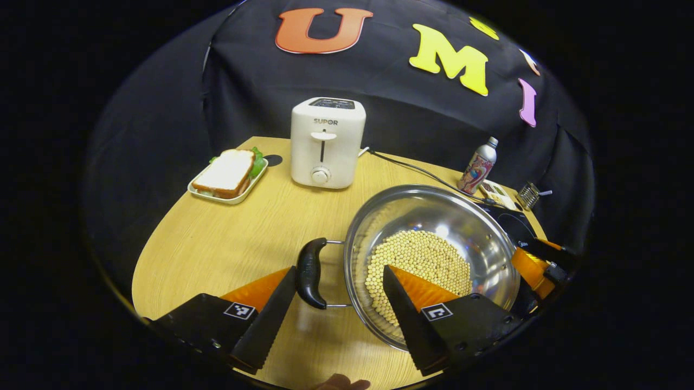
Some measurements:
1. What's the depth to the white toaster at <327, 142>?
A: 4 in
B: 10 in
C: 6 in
B
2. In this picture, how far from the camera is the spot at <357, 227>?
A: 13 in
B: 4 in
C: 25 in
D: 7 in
D
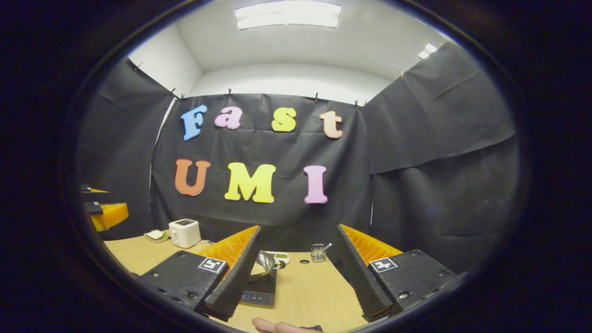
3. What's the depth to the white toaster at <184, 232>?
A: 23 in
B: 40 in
A
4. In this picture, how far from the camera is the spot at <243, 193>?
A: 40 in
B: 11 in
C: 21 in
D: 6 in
A
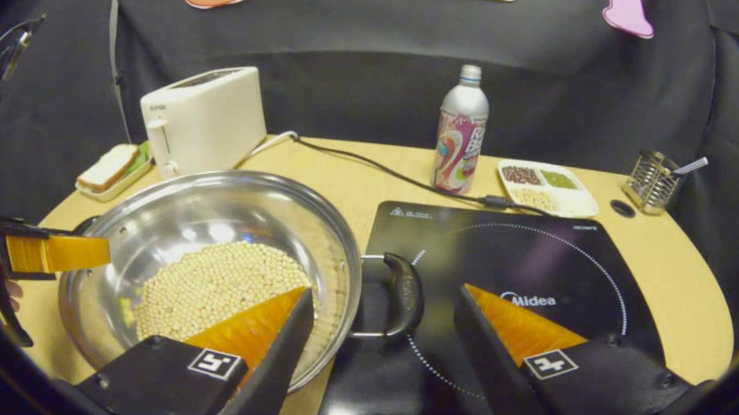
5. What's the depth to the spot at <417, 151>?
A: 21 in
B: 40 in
A
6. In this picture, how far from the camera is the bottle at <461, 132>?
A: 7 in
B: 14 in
B
